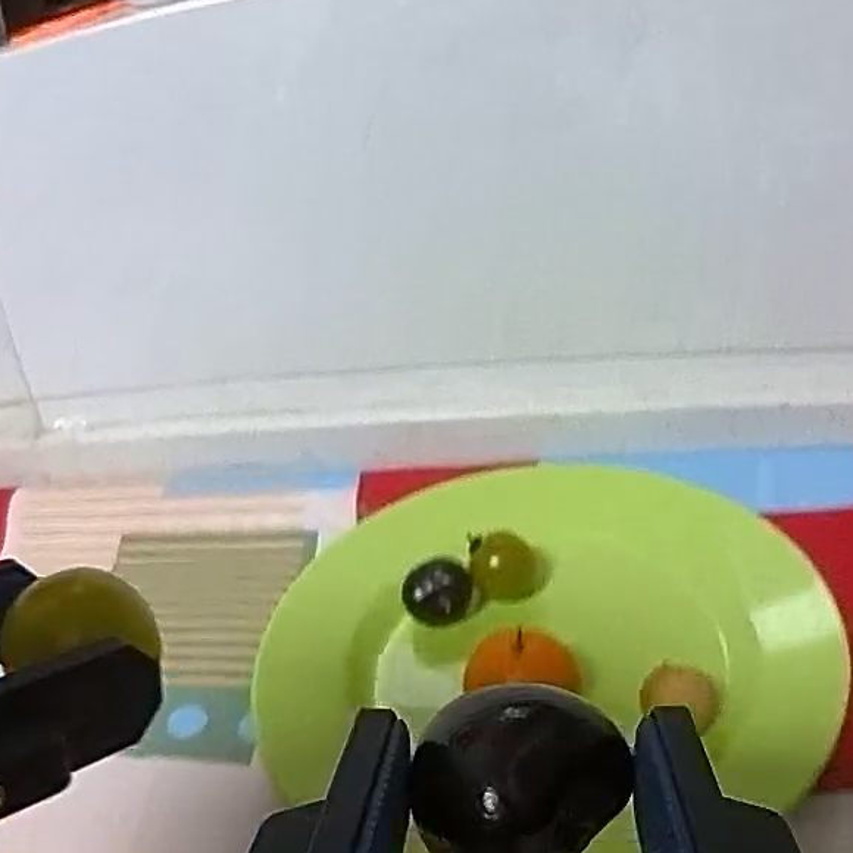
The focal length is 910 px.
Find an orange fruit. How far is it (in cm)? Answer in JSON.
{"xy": [519, 656], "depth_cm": 29.4}
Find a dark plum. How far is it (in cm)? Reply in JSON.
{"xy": [519, 790], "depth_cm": 10.6}
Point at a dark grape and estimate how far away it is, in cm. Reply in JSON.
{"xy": [437, 586], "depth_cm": 34.4}
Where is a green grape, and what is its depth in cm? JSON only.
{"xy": [508, 561], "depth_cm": 35.3}
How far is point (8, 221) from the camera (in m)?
0.38
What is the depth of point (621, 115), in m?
0.34
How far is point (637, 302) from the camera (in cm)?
39.1
